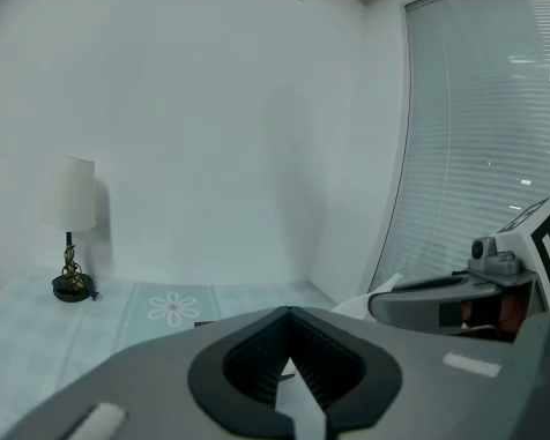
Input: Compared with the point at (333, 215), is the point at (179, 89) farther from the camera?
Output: no
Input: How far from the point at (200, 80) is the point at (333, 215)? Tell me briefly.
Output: Estimated: 75.5 centimeters.
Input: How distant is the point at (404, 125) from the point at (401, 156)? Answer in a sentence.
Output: It's about 13.5 centimeters.
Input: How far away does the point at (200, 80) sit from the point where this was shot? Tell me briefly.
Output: About 47.8 centimeters from the camera.
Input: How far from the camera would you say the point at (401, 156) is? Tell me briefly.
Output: Around 53.0 centimeters.
